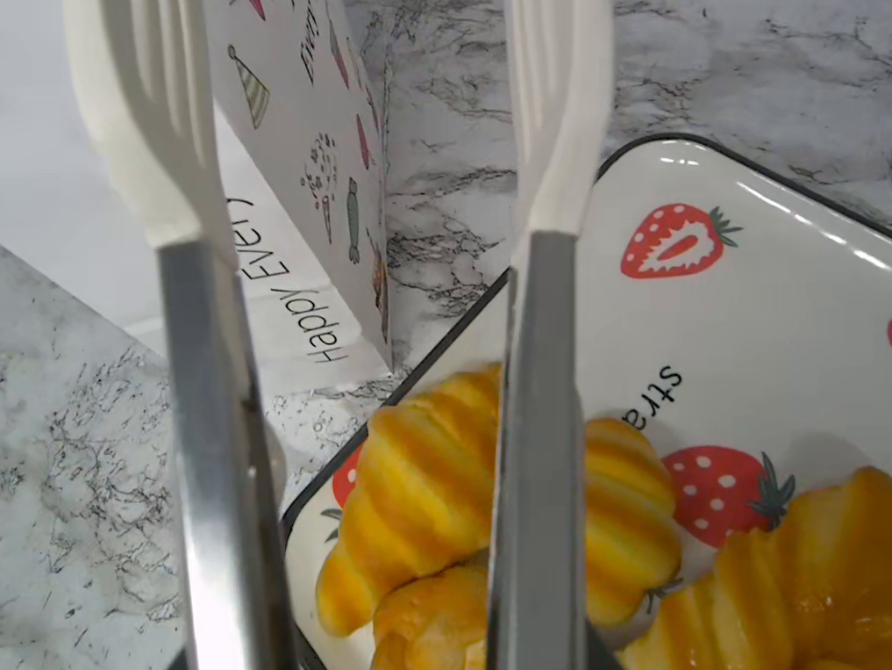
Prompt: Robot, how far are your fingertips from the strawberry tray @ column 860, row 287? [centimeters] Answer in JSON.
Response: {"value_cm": 32.9}

